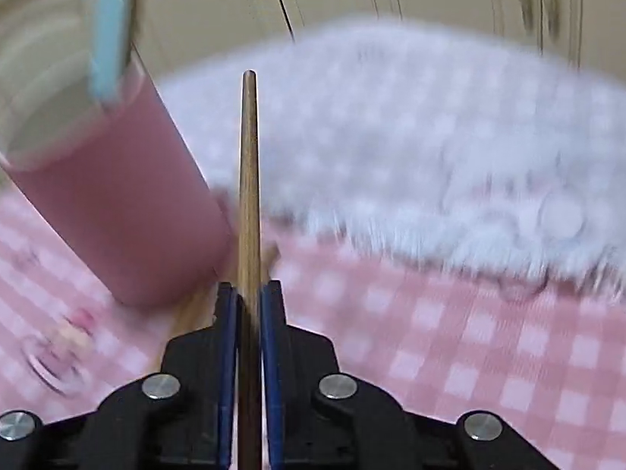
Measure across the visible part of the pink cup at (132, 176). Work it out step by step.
Physical size ~ 7.4 cm
Opposite edges: (49, 223), (186, 147)
Size in pixels = sqrt((186 - 49)**2 + (223 - 147)**2) = 157 px
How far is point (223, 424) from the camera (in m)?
0.07
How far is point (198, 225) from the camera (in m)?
0.23
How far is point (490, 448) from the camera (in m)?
0.06
